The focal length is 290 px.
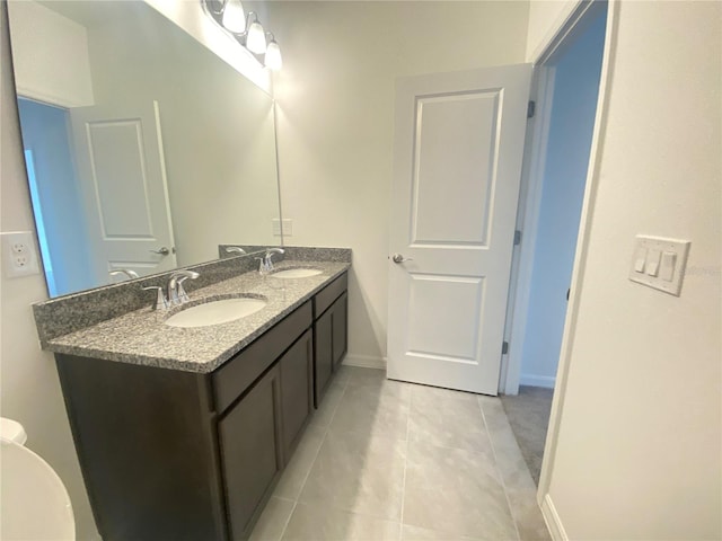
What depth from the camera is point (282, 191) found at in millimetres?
2156

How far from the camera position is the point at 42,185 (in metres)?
0.85

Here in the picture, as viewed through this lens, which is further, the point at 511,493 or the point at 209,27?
the point at 209,27

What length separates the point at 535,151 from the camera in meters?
1.67

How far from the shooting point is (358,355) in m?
2.30

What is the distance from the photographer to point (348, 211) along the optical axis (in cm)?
209

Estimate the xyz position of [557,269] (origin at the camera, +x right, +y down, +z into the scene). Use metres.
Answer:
(1.27, 0.00, 1.89)

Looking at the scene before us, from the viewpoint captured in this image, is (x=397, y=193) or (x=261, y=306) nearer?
(x=261, y=306)

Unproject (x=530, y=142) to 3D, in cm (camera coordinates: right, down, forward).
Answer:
(97, -73, 167)

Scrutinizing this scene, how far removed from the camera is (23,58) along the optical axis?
2.61 ft

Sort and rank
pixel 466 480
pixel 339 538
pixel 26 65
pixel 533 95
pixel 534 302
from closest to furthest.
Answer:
pixel 26 65 < pixel 339 538 < pixel 466 480 < pixel 533 95 < pixel 534 302

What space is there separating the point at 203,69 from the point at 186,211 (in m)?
0.74

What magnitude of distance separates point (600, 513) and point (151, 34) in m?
2.29

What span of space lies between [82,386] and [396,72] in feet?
7.11

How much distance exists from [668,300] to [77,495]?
178 cm

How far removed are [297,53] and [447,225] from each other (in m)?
1.54

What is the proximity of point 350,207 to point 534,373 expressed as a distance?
1751 mm

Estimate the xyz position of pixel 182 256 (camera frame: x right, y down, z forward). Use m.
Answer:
(-0.86, -0.07, 1.41)

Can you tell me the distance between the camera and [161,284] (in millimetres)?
1229

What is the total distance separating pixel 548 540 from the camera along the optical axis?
108cm

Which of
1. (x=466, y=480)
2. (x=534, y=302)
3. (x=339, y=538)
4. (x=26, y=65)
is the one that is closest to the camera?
(x=26, y=65)

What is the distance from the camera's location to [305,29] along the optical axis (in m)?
1.93

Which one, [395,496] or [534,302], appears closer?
[395,496]
